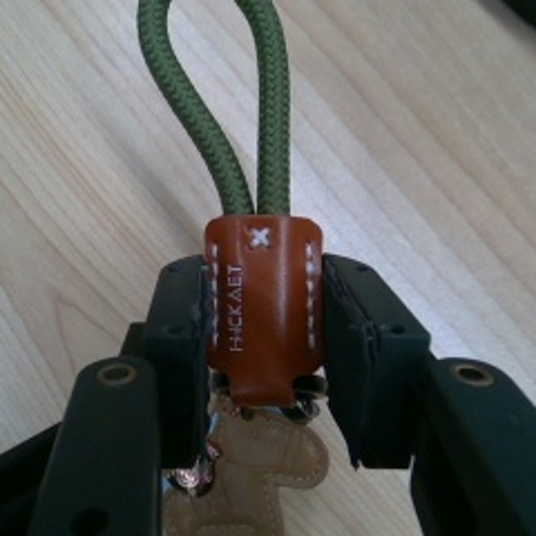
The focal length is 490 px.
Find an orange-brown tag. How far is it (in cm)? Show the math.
Location: (264, 249)
Edges: (263, 215), (263, 405)
Size in the image = 405 - 215 = 190 px
True size ≈ 3.6 cm
Distance from the camera = focal length · true size / size in the image = 490 · 3.6 / 190 = 9.3 cm
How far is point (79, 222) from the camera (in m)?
0.160
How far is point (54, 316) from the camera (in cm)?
15.6
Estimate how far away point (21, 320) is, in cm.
15.6
